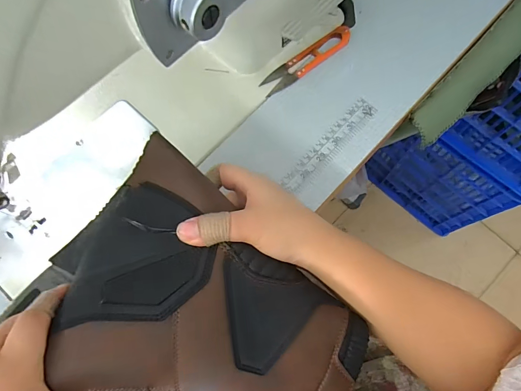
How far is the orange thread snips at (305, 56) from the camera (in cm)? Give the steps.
Edge pixels: (263, 85), (347, 26)
Real span ≈ 11.6 cm
Apparent span = √((347 − 263)² + (85 − 26)²) = 103 px
Focal length ≈ 330 px
Distance = focal length × real span / apparent span = 330 × 11.6 / 103 = 37.2 cm
